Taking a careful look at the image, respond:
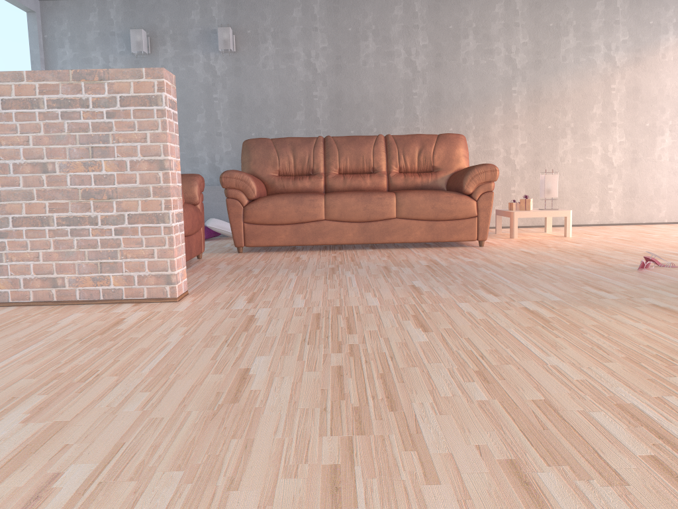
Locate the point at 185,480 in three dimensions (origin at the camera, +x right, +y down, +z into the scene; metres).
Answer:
(-0.28, 0.41, 1.06)

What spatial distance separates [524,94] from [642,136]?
53.5 inches

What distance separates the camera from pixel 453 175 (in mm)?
5159

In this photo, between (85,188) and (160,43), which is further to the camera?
(160,43)

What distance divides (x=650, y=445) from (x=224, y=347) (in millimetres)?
1263

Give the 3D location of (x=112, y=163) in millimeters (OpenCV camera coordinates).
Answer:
(-1020, -411, 2650)

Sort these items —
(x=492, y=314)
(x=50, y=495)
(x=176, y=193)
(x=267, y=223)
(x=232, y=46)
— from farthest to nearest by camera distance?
(x=232, y=46), (x=267, y=223), (x=176, y=193), (x=492, y=314), (x=50, y=495)

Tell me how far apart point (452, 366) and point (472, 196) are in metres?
3.12

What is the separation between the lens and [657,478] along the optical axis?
40.5 inches

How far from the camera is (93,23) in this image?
6.08 meters

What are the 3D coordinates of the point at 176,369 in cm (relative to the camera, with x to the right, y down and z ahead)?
(-47, 34, 172)

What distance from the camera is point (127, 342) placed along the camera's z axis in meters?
2.03

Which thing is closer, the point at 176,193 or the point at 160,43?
the point at 176,193

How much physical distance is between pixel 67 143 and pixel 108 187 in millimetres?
261

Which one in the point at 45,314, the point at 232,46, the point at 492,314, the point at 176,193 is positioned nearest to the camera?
the point at 492,314

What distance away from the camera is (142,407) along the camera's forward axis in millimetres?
1425

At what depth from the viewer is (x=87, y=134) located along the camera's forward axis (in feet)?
8.64

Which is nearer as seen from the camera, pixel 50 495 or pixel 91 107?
pixel 50 495

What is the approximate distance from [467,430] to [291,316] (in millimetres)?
1221

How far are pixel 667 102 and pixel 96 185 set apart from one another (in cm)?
596

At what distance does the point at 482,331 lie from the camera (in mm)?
2063

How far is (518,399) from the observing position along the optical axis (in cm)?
141

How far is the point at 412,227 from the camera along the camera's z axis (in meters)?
4.62
